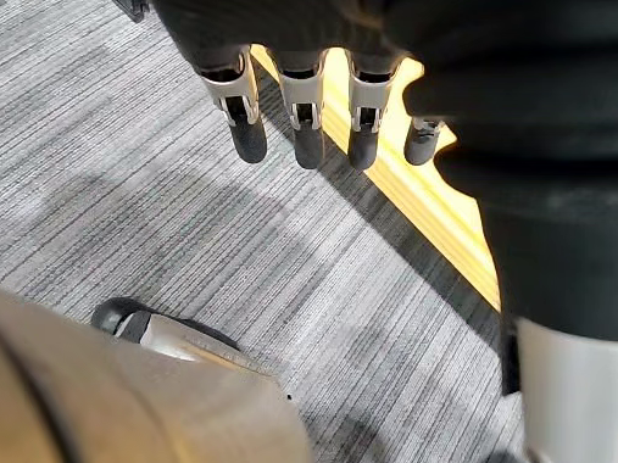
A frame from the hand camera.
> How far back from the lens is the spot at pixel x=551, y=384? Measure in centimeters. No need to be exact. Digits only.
6
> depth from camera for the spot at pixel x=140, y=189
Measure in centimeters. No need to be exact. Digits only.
50
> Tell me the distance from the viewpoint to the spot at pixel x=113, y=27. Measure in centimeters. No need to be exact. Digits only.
54
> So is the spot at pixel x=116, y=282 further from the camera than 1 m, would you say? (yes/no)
No.
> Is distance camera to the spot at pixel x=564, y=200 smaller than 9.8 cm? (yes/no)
Yes.
